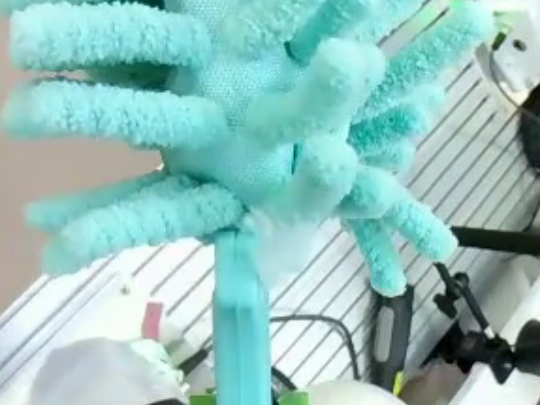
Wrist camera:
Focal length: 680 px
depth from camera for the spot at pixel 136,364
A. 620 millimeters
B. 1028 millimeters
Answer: A
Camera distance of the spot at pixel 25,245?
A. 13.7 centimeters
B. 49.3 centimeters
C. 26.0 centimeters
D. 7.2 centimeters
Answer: B
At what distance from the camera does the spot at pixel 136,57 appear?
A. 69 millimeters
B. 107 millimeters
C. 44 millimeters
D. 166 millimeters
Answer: B
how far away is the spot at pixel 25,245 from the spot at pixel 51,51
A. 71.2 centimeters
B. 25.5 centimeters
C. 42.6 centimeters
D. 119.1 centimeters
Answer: C
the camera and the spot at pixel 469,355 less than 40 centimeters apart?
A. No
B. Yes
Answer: A
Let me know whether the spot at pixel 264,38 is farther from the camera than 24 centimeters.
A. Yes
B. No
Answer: B
